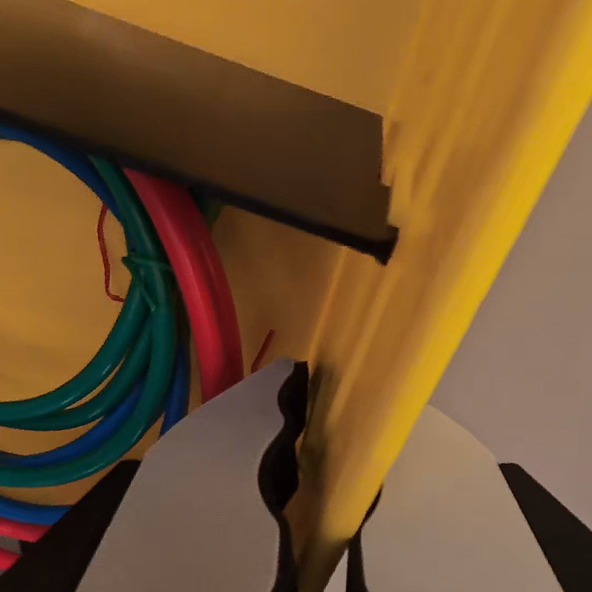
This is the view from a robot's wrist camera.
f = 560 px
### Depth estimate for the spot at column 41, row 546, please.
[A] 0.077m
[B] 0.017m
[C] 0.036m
A

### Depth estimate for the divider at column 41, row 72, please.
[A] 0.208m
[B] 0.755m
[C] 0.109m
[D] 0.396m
C

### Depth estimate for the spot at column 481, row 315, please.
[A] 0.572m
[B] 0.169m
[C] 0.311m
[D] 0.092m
B

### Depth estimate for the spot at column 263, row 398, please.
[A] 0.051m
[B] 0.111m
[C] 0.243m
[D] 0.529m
B

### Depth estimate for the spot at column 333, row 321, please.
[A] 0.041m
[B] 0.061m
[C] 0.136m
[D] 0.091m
C

